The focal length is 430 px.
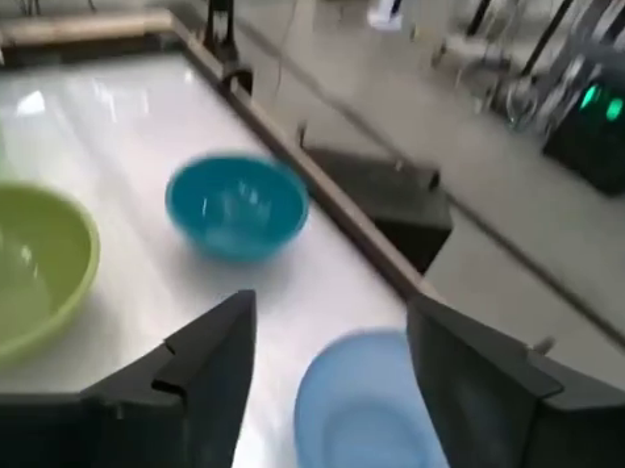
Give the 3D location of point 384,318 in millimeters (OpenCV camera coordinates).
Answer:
(77, 92, 466)

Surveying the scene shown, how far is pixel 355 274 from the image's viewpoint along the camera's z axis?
19.77 inches

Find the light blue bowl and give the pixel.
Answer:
(370, 406)

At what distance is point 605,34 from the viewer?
2327 millimetres

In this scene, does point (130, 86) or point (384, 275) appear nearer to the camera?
point (384, 275)

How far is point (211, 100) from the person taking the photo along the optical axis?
697 millimetres

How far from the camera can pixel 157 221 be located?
0.497 metres

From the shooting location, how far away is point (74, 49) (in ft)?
2.357

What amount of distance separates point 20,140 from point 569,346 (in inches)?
70.99

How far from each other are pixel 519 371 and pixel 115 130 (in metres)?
0.638

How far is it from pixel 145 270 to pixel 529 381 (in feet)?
1.438

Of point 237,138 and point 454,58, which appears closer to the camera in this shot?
point 237,138

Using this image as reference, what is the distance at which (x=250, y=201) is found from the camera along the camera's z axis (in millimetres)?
525

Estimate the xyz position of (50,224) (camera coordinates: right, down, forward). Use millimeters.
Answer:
(-249, -9, 392)

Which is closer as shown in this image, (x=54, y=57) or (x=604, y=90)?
(x=54, y=57)

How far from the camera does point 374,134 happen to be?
2433 millimetres

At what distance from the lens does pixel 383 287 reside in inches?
19.52

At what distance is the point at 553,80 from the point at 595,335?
1592 millimetres
